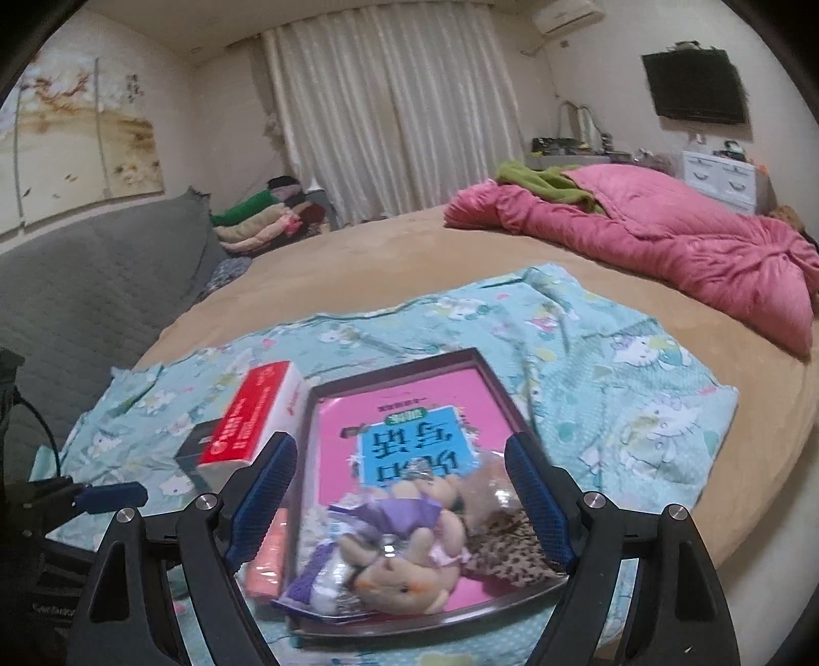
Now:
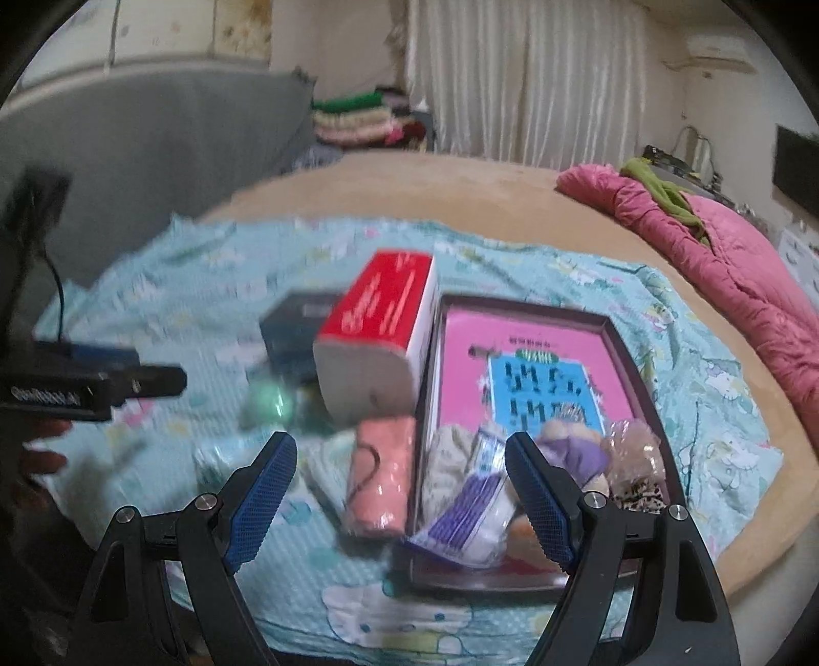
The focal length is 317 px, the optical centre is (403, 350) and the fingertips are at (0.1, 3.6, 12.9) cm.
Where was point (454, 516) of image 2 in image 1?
[304, 580]
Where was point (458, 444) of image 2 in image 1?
[321, 522]
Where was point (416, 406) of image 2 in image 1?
[289, 497]
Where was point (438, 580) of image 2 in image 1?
[327, 631]
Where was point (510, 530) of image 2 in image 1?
[353, 585]
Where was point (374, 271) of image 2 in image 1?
[243, 392]
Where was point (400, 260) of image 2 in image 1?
[262, 376]
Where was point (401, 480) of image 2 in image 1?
[276, 558]
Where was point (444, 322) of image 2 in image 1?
[318, 414]
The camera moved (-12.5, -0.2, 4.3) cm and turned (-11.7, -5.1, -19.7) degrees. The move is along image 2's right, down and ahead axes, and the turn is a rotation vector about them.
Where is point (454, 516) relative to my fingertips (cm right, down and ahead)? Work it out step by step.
Match in image 1: (304, 580)
Lens distortion: too large to triangulate
Depth by eye ≈ 16.1 cm
Right of the camera ≈ 2.9 cm
Down from the camera ≈ 9.4 cm
Offset = (right, down, depth) - fingertips = (2.9, 9.4, 16.1) - (0.1, 3.6, 12.9) = (2.8, 5.8, 3.2) cm
Between the fingers? no
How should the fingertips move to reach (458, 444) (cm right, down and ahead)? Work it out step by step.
Match in image 1: (321, 522)
Lens distortion: too large to triangulate
Depth by eye ≈ 22.3 cm
Right of the camera ≈ 4.0 cm
Down from the camera ≈ 6.9 cm
Offset = (right, down, depth) - fingertips = (4.0, 6.9, 22.3) - (0.1, 3.6, 12.9) = (3.9, 3.3, 9.4) cm
Between the fingers? no
